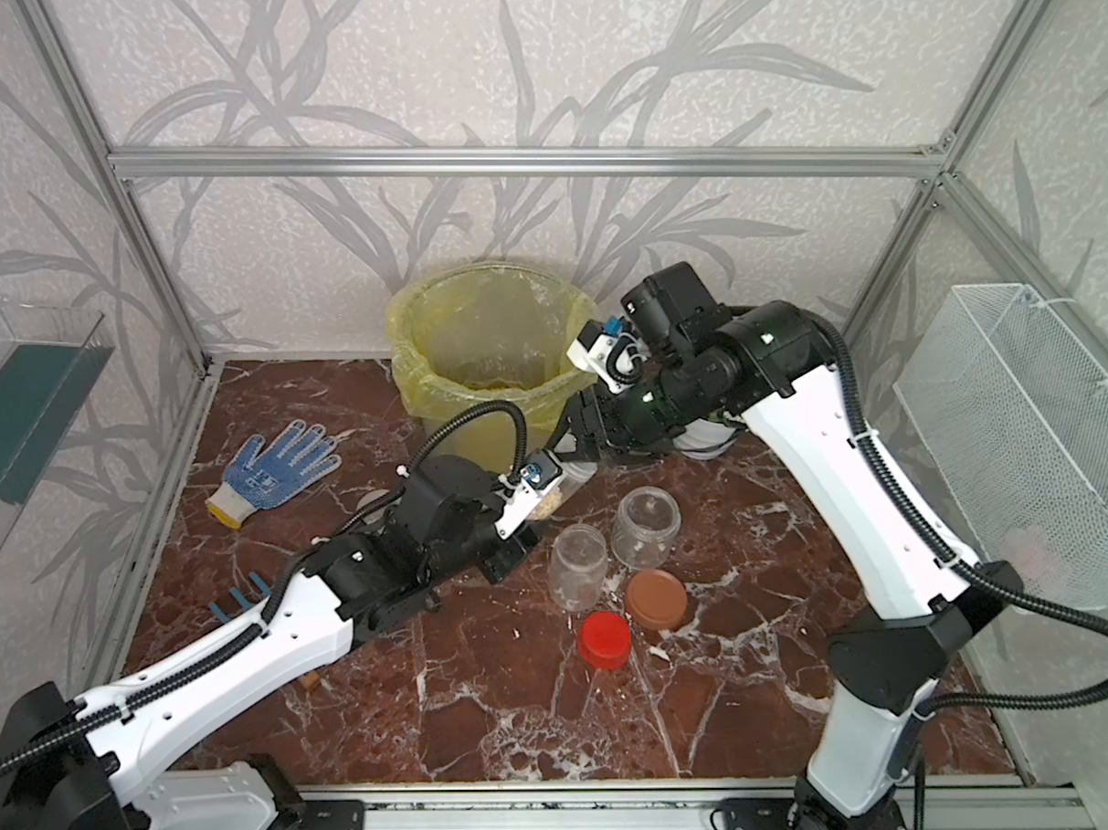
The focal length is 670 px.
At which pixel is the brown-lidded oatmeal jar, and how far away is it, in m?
(643, 531), 0.891 m
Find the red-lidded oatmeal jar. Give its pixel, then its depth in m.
(576, 565), 0.842 m
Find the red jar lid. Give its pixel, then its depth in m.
(605, 639), 0.886 m
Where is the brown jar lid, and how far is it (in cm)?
(655, 601), 92.1 cm
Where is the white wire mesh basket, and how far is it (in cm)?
(1088, 481), 62.4 cm
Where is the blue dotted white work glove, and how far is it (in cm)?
(258, 480), 105.9 cm
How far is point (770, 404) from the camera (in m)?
0.488
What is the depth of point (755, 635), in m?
0.904
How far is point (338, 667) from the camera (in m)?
0.879
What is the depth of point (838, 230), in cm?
107.9
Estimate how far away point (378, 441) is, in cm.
112.1
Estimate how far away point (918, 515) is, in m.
0.454
